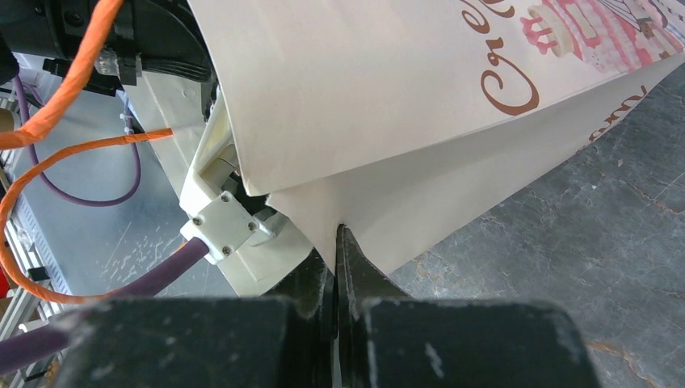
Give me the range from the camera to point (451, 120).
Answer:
Around 13.2 centimeters
